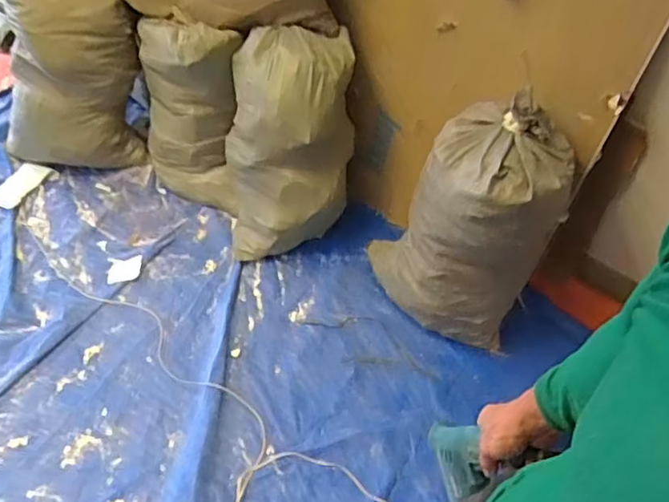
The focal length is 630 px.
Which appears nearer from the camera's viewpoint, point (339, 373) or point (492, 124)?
point (492, 124)

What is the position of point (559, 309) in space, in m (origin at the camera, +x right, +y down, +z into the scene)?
(0.632, 0.163, 1.767)

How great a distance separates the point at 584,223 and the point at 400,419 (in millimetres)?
693

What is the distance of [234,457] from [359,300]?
54.1 cm

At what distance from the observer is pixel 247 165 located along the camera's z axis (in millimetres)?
1679

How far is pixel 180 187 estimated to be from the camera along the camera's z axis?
1.898m

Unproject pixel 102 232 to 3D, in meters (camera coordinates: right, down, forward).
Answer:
(-0.686, -0.053, 1.856)

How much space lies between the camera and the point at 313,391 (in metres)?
1.607

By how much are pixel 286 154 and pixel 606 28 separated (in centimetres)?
78.8

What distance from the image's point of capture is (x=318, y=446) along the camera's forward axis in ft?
5.009

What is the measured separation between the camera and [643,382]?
0.302 m

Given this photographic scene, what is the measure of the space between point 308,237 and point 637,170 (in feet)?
2.849

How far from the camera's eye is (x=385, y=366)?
1.637 meters

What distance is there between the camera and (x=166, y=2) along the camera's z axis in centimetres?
167.6

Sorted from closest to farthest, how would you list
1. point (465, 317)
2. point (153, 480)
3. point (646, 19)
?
point (646, 19), point (153, 480), point (465, 317)

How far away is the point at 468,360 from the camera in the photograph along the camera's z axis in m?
1.653

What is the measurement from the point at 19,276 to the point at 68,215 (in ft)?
0.759

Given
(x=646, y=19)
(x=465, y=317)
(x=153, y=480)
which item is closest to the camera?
(x=646, y=19)

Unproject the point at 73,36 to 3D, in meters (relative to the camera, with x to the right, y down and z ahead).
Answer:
(-0.714, -0.585, 1.717)

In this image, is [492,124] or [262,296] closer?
[492,124]

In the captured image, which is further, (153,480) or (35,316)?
(35,316)

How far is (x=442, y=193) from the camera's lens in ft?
4.645

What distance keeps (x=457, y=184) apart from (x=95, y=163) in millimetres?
1194
